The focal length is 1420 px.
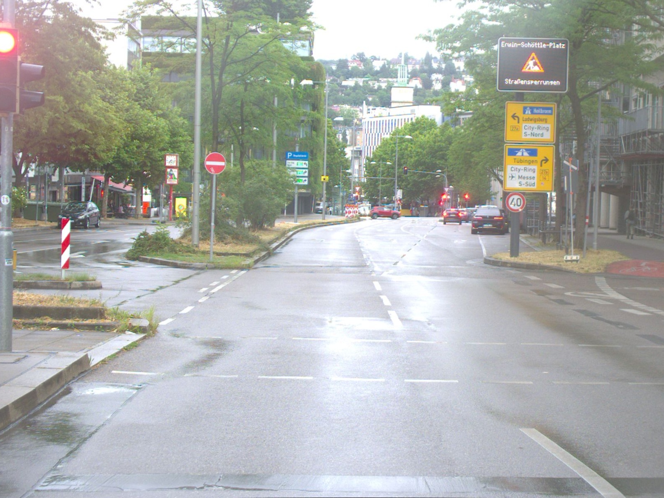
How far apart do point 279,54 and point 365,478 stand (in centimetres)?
4231

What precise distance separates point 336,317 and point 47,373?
9.47 m

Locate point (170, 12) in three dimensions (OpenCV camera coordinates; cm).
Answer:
(-539, -788, 4766)

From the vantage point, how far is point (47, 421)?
10773 millimetres

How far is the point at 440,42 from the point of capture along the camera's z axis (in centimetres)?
4888

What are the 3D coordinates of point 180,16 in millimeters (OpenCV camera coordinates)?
(-5007, -7632, 47017)

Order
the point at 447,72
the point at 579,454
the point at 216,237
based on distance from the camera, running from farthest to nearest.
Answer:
the point at 216,237
the point at 447,72
the point at 579,454

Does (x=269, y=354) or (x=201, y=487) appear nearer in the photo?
(x=201, y=487)

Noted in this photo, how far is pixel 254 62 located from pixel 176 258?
64.7 feet

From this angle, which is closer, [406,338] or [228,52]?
[406,338]

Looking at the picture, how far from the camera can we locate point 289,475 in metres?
8.53

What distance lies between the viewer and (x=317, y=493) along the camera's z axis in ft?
25.8

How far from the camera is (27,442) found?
9.86m

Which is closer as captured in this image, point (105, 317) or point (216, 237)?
point (105, 317)

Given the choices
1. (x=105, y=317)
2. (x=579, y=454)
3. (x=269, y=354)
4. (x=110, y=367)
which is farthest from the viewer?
(x=105, y=317)

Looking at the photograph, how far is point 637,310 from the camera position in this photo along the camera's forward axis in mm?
24846

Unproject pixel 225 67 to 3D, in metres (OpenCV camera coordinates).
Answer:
(-3.72, -6.30, 49.70)

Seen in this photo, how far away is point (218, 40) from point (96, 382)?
38.6 m

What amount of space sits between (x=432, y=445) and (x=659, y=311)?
15.8 m

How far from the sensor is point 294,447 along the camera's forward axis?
9.60m

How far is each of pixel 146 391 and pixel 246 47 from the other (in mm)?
40611

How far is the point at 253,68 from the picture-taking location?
5303 centimetres

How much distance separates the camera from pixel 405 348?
1677cm
